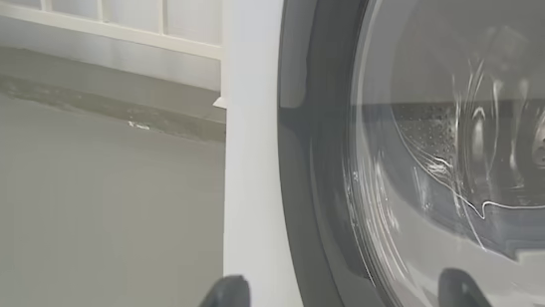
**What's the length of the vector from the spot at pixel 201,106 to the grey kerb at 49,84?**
roughly 45 cm

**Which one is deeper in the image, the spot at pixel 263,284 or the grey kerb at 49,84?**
Farther: the grey kerb at 49,84

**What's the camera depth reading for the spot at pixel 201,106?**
155 cm from the camera.

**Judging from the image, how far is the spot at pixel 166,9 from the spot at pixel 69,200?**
Roughly 65 cm in a straight line.

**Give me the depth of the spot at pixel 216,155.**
About 141 cm.

